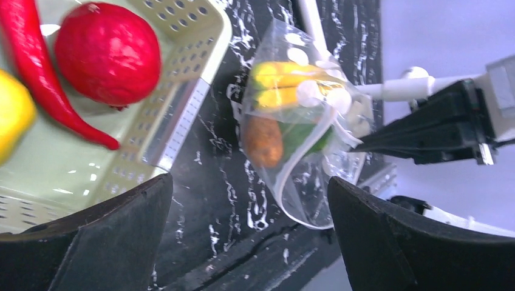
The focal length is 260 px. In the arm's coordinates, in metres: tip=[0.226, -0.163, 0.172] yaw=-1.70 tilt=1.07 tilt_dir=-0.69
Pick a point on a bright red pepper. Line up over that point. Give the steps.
Bright red pepper: at (29, 62)
Going straight down, the gripper lands at: (138, 160)
Offset right in the picture ≈ -0.086 m
Offset up in the picture ≈ 0.074 m
Picture right, in the arm's axes = (cos(yaw), sin(yaw)) = (cos(-1.70), sin(-1.70)) = (-0.129, -0.992)
Picture up, in the arm's axes = (-sin(yaw), cos(yaw)) = (0.992, -0.129)
Move = offset right · picture right + offset up · picture up = -0.086 · (-0.129, -0.992) + 0.074 · (0.992, -0.129) = (0.085, 0.076) m
Goal = tip + move = (0.226, -0.163) + (0.085, 0.076) = (0.311, -0.087) m
Length of the move = √(0.085² + 0.076²) = 0.114 m
Lined up before the move (within 0.02 m)? 0.114 ≥ 0.02, so no
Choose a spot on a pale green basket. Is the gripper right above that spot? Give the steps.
Pale green basket: at (61, 175)
Going straight down, the gripper lands at: (138, 160)
Offset right in the picture ≈ -0.065 m
Offset up in the picture ≈ -0.009 m
Picture right, in the arm's axes = (cos(yaw), sin(yaw)) = (cos(-1.70), sin(-1.70)) = (-0.129, -0.992)
Picture up, in the arm's axes = (-sin(yaw), cos(yaw)) = (0.992, -0.129)
Move = offset right · picture right + offset up · picture up = -0.065 · (-0.129, -0.992) + (-0.009) · (0.992, -0.129) = (-0.001, 0.066) m
Goal = tip + move = (0.226, -0.163) + (-0.001, 0.066) = (0.225, -0.097) m
Length of the move = √((-0.001)² + 0.066²) = 0.066 m
Lined up (within 0.02 m)? 0.066 ≥ 0.02, so no
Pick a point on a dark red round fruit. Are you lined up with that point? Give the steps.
Dark red round fruit: at (108, 54)
Going straight down, the gripper lands at: (138, 160)
Offset right in the picture ≈ -0.049 m
Offset up in the picture ≈ 0.078 m
Picture right, in the arm's axes = (cos(yaw), sin(yaw)) = (cos(-1.70), sin(-1.70)) = (-0.129, -0.992)
Picture up, in the arm's axes = (-sin(yaw), cos(yaw)) = (0.992, -0.129)
Move = offset right · picture right + offset up · picture up = -0.049 · (-0.129, -0.992) + 0.078 · (0.992, -0.129) = (0.084, 0.039) m
Goal = tip + move = (0.226, -0.163) + (0.084, 0.039) = (0.310, -0.124) m
Length of the move = √(0.084² + 0.039²) = 0.093 m
Lined up (within 0.02 m)? 0.093 ≥ 0.02, so no
